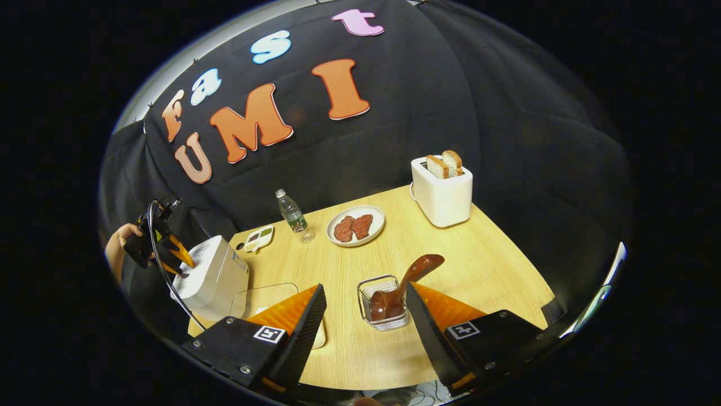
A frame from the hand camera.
> Find the depth of the wooden table at (x=495, y=265).
a. 0.441 metres
b. 0.298 metres
b. 0.298 metres
> Report the depth value at point (x=231, y=157).
a. 0.290 metres
b. 0.429 metres
c. 0.634 metres
d. 0.938 metres
c. 0.634 metres
> Estimate, in the real 3D scene, the distance from the wooden table at (x=495, y=265) to point (x=231, y=157).
a. 1.034 metres
b. 1.546 metres
c. 2.312 metres
a. 1.034 metres
> What's the as-the-crow-flies distance from point (x=239, y=137) to point (x=503, y=217)?
a. 1.242 metres
b. 2.280 metres
a. 1.242 metres
